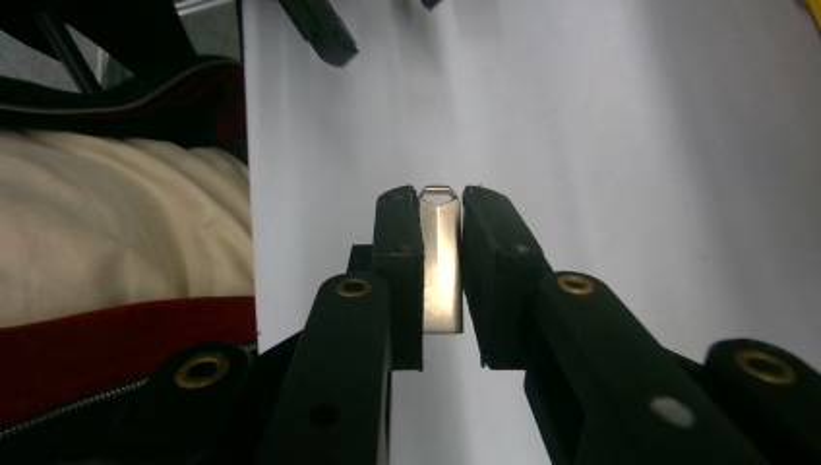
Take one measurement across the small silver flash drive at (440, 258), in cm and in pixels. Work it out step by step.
Physical span ~ 3.4 cm
Edge pixels: (439, 186), (442, 331)
Span in pixels = sqrt((442 - 439)**2 + (331 - 186)**2) = 145 px
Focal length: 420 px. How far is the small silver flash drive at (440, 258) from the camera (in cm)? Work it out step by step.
Distance from the camera = focal length * physical span / span in pixels = 420 * 3.4 / 145 = 9.8 cm
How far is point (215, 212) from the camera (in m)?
0.31
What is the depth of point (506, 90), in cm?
25.4
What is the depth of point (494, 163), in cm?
24.5
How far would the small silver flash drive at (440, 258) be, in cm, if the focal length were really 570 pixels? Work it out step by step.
Distance from the camera = focal length * physical span / span in pixels = 570 * 3.4 / 145 = 13.4 cm
